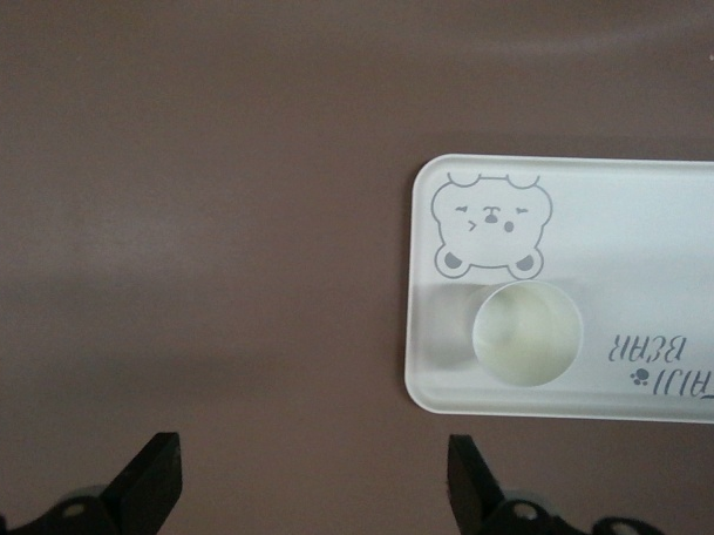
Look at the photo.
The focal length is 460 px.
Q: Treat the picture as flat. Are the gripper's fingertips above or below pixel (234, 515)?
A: In the picture, the gripper's fingertips are above pixel (234, 515).
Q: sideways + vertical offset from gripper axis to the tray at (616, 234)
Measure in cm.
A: The in-plane displacement from the gripper axis to the tray at (616, 234) amounts to 24.5 cm right and 8.7 cm up.
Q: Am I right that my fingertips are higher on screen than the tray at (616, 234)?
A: Nope.
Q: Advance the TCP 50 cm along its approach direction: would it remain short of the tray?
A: nope
